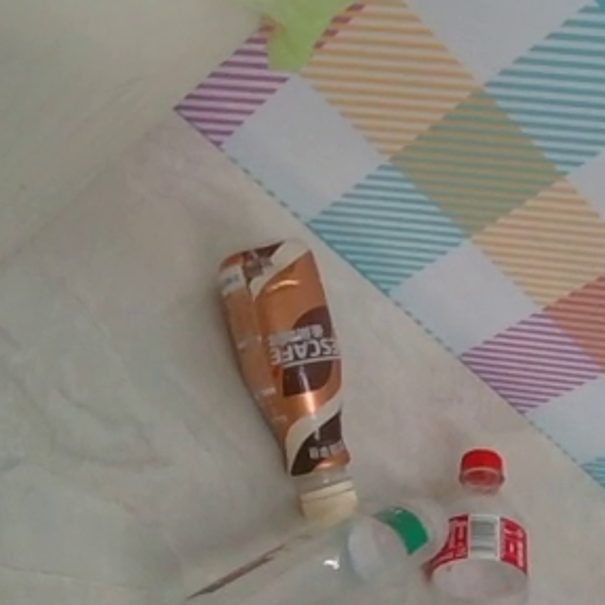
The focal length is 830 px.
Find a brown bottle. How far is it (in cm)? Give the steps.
Position in the image: (272, 289)
Edge pixels: (255, 395), (339, 373)
Span in the image = √((339 - 255)² + (395 - 373)²) = 87 px
Physical span ≈ 5.0 cm
Depth = focal length × physical span / span in the image = 830 × 5.0 / 87 = 47.7 cm
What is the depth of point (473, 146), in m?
0.57
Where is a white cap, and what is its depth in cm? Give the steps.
Position in the image: (327, 504)
Edge pixels: (304, 512), (354, 497)
Span in the image = √((354 - 304)² + (512 - 497)²) = 52 px
Physical span ≈ 3.0 cm
Depth = focal length × physical span / span in the image = 830 × 3.0 / 52 = 47.9 cm
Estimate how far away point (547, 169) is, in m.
0.57
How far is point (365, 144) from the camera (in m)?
0.58
